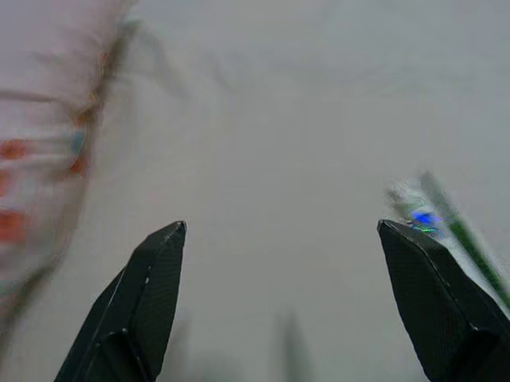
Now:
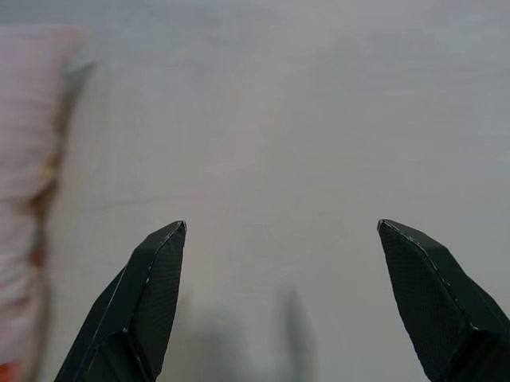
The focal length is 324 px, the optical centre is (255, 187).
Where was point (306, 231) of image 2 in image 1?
[236, 228]
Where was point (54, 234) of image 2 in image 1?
out of view
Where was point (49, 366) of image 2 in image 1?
out of view
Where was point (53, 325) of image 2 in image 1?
out of view
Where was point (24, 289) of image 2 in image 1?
out of view
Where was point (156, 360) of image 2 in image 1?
on the gripper
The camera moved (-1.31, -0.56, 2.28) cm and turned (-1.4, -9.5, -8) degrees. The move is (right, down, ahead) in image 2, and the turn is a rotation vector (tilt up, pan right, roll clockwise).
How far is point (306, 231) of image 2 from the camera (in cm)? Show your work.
In image 1: (236, 228)
Lens distortion: small
Without the rotation = (236, 228) rotated by (1.4, 9.5, 8) degrees = (285, 221)
Disparity in x = 285 - 306 = -21 px
Pixels from centre = 285 - 255 = 30 px
Depth = (focal length * move right - pixels from centre * move ahead) / disparity = (324 * (-1.31) - 30 * 2.28) / (-21) = (-424.44 - 68.4) / (-21) = -492.84 / (-21) = 23.5 cm
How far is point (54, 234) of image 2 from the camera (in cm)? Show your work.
In image 1: out of view, so can't triangulate
Depth by eye: about 28.3 cm
